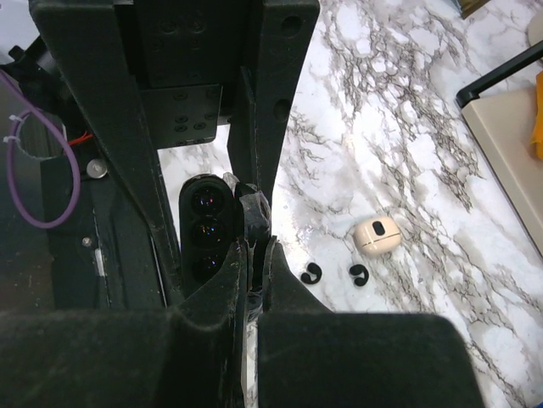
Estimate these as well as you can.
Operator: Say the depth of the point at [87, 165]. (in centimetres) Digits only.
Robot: 45.1
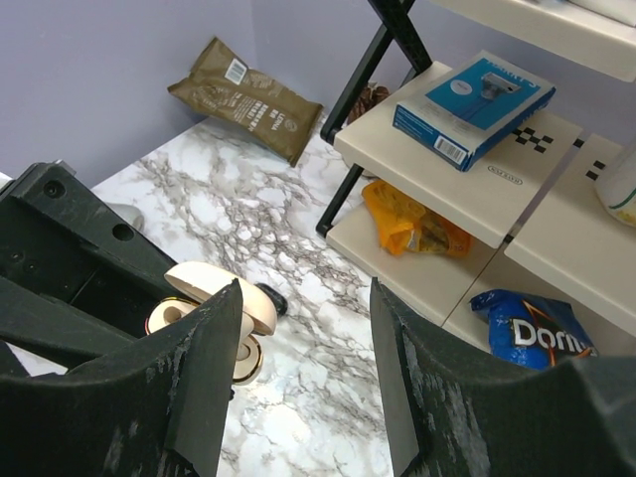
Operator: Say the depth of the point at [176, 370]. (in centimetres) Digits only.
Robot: 8.2
